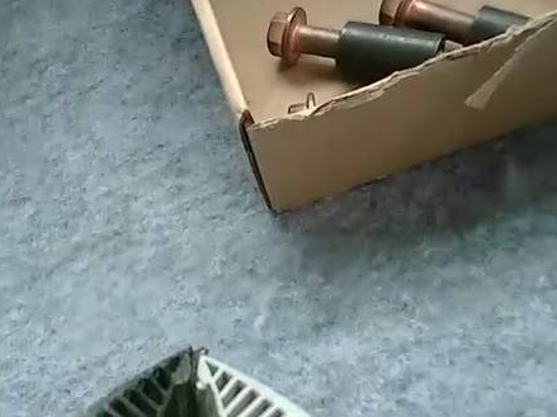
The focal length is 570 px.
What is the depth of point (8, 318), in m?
0.210
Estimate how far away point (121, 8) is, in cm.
26.9
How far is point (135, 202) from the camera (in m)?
0.218
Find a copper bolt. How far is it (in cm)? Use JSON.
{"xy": [289, 37], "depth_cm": 21.0}
